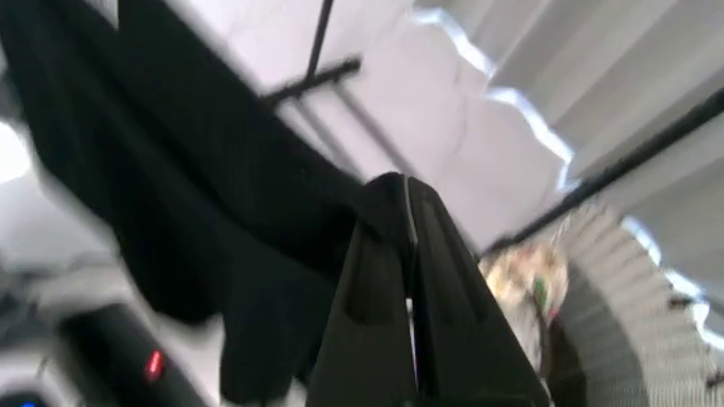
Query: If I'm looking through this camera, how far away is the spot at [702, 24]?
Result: 96.1 cm.
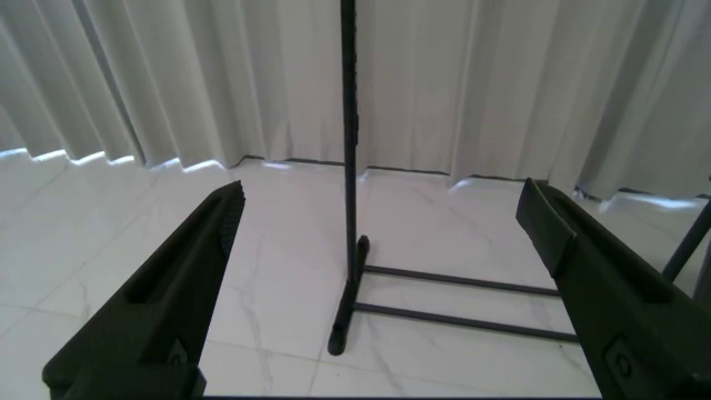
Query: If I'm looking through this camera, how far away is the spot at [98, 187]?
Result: 143.0 cm.
